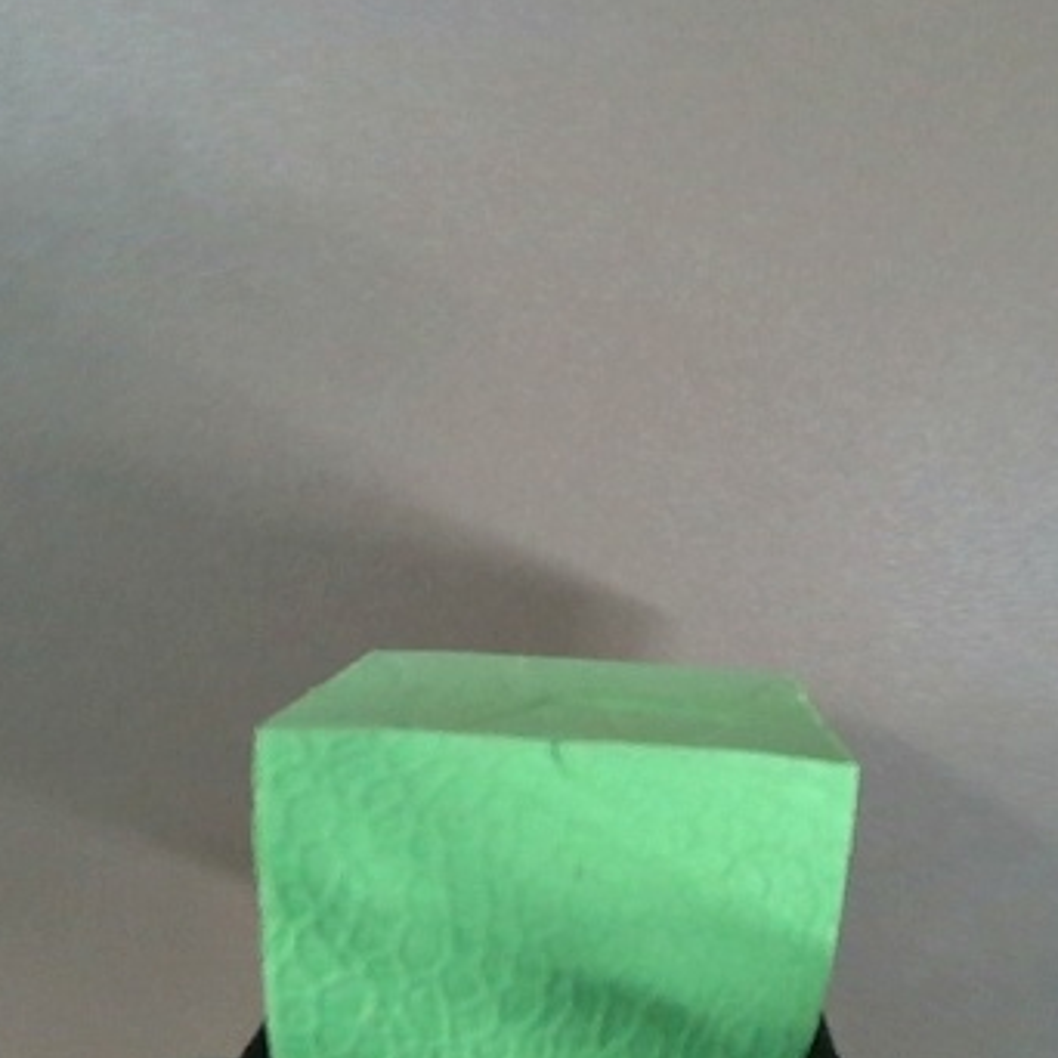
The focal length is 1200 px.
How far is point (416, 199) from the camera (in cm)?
20.6
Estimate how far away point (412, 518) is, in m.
0.21
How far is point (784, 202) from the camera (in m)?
0.21
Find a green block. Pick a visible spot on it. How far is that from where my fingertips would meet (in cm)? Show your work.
Where the fingertips would meet: at (556, 1048), depth ≈ 16.4 cm
Green block: at (549, 877), depth ≈ 11.4 cm
Ahead = object depth - fingertip depth = 11.4 - 16.4 = -5.0 cm
Right of the fingertips ≈ 0.2 cm
Down from the fingertips ≈ -3.5 cm
Total distance = sqrt(ahead^2 + right^2 + down^2) = sqrt((-5.0)^2 + 0.2^2 + (-3.5)^2) = 6.1 cm
